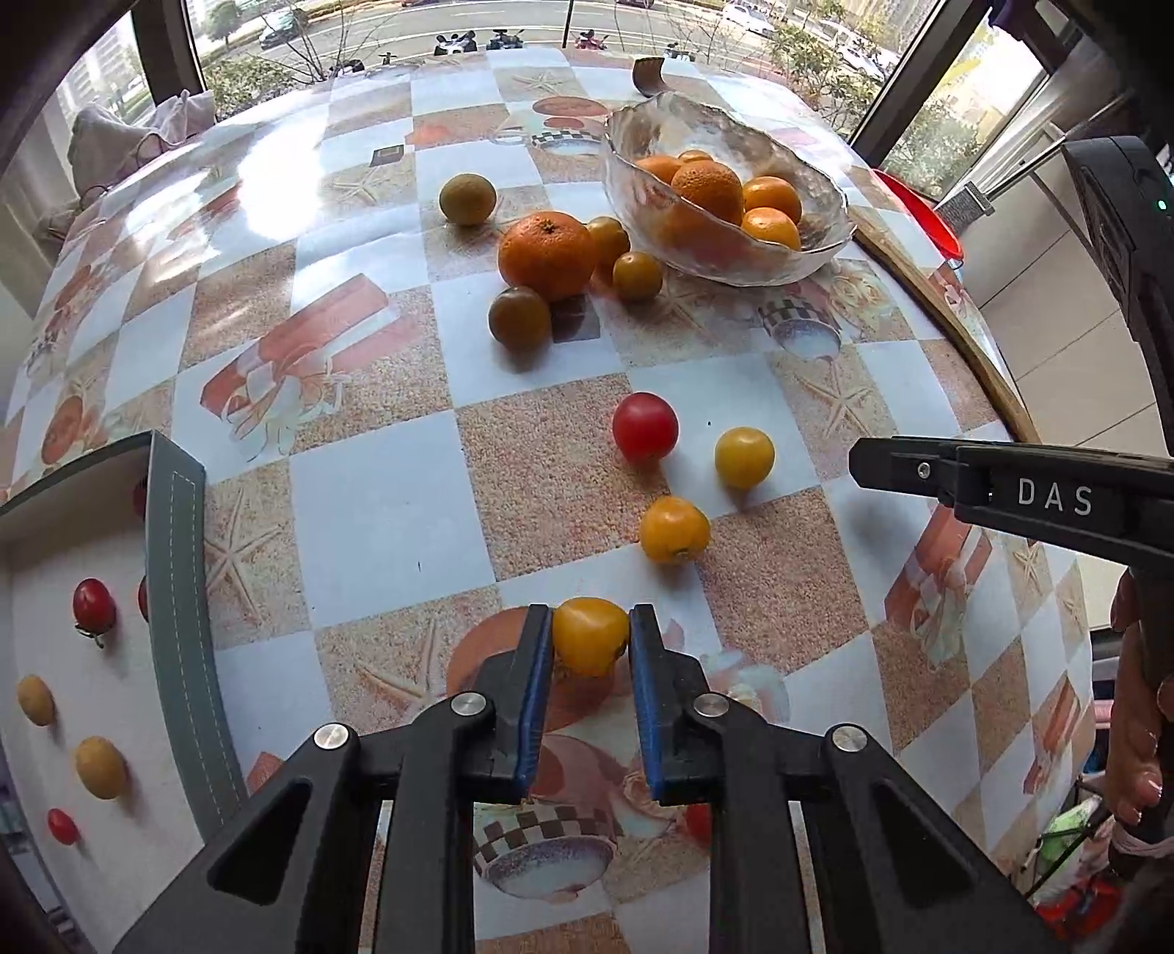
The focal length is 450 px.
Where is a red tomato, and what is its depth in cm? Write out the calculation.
Pixel: (646, 428)
Opposite edges: (629, 395), (660, 458)
Span in pixels = sqrt((660 - 629)^2 + (458 - 395)^2) = 70 px
True span ≈ 2.3 cm
Depth = focal length * true span / span in pixels = 450 * 2.3 / 70 = 14.8 cm
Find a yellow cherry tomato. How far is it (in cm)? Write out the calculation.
Pixel: (674, 531)
Opposite edges: (639, 529), (709, 529)
Span in pixels = 709 - 639 = 70 px
True span ≈ 2.2 cm
Depth = focal length * true span / span in pixels = 450 * 2.2 / 70 = 14.1 cm
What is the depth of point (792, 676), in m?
0.146
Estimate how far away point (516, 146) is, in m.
0.207
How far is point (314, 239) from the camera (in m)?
0.168
